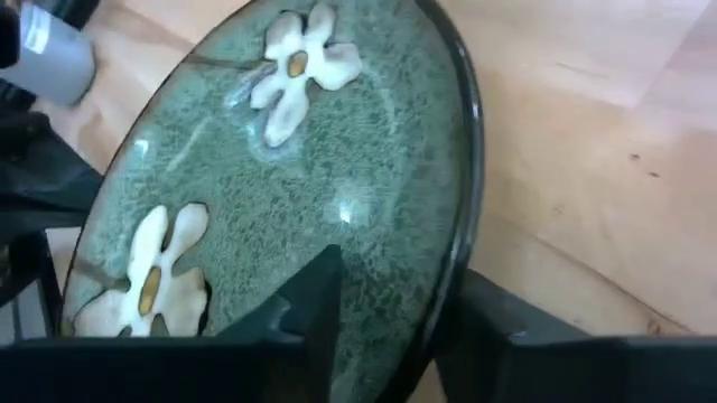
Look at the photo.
How distant is the surface at 529,83 from the surface at 258,38? I need it in inches.
Answer: 4.7 in
How distant is the surface at 344,297 from the surface at 521,49? I need it in inches.
Answer: 3.9 in
How distant is the surface at 171,38 from the surface at 438,314? I need it in inches.
Answer: 12.0 in
Taking 6.5 in as the threshold, is the surface at 171,38 beyond it from the camera? (yes/no)
Answer: yes
